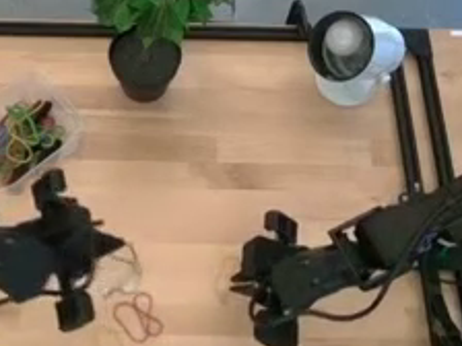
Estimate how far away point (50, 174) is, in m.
0.765
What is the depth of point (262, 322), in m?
0.843
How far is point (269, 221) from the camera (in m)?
0.913
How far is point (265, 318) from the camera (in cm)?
84.4
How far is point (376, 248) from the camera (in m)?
0.762
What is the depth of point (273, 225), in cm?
90.6
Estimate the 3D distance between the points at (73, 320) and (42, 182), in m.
0.165
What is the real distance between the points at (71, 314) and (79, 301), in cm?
1.6
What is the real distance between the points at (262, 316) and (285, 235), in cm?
12.1
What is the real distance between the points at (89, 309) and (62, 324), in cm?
3.8
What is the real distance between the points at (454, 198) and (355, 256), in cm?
12.8
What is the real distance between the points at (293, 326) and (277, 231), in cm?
12.6
